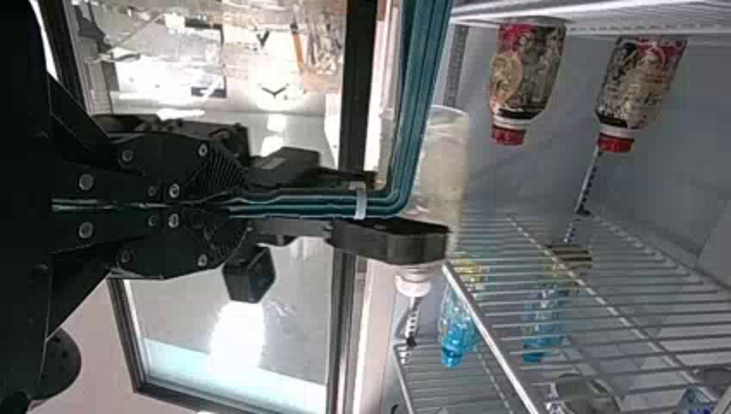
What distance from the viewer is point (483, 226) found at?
646 millimetres

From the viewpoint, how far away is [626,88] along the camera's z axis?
41.4 cm

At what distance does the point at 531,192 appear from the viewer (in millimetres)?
634

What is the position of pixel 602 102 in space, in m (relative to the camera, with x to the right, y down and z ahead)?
(0.282, -0.123, 0.442)

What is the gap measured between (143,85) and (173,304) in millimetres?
489

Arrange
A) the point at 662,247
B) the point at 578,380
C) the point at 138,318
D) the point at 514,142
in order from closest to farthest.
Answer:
the point at 578,380
the point at 514,142
the point at 662,247
the point at 138,318

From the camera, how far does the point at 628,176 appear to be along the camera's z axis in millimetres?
614

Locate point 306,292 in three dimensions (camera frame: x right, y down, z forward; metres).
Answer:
(-0.129, 0.189, 0.810)

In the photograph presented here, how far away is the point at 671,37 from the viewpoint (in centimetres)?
38.9

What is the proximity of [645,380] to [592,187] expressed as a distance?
0.31 meters

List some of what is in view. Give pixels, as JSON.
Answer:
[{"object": "handle", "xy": [380, 206]}, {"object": "held bottle", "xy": [443, 163]}]

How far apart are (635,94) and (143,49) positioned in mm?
751

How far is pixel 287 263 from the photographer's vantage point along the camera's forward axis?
2.572 feet

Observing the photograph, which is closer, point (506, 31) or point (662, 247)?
point (506, 31)

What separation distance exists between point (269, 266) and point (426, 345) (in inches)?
18.68

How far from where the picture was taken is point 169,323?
890mm

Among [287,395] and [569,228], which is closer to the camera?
[569,228]

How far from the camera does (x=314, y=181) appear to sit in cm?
31.3
